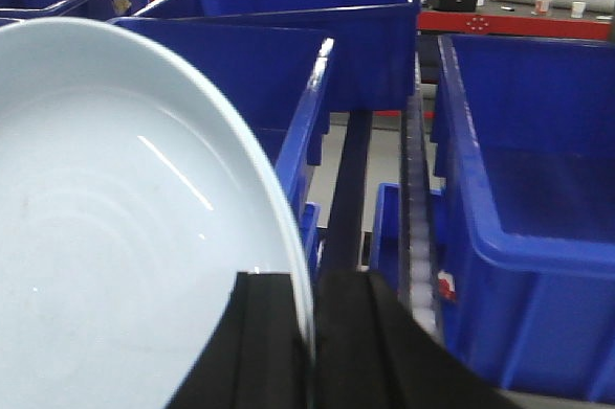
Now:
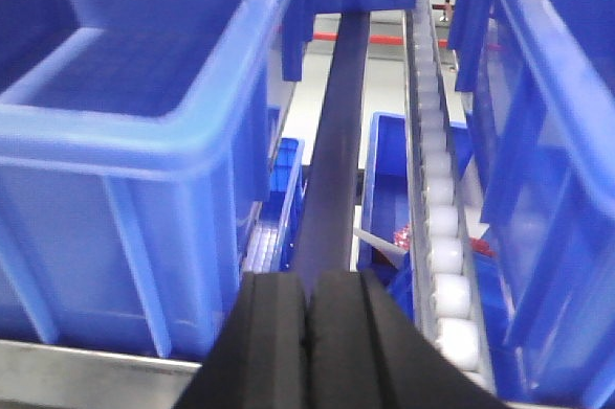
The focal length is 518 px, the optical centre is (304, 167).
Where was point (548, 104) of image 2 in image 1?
[463, 198]
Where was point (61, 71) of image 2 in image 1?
hidden
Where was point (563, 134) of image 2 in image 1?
[465, 214]
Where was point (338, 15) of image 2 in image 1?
[348, 112]
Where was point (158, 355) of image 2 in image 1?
hidden
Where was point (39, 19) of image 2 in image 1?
hidden
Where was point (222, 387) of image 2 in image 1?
on the gripper
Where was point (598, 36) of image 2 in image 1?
[544, 134]
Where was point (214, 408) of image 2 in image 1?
on the gripper
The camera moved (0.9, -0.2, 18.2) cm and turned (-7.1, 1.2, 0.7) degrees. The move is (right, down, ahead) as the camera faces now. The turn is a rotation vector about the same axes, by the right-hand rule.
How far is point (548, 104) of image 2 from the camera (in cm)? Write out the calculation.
Same point in image 1: (463, 198)
Lens distortion: small
Corrected for the turn = (463, 198) rotated by (7.1, -1.2, -0.7) degrees = (451, 132)
Parallax in x = 451 - 548 = -97 px
Pixels from centre = 451 - 304 = 147 px
Depth = (focal length * move right - pixels from centre * move ahead) / parallax = (518 * 0.9 - 147 * 18.2) / (-97) = (466.2 - 2675.4) / (-97) = -2209.2 / (-97) = 22.8 cm
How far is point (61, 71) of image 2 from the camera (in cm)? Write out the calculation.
Same point in image 1: hidden, so can't triangulate
Depth by eye ~ 57.8 cm
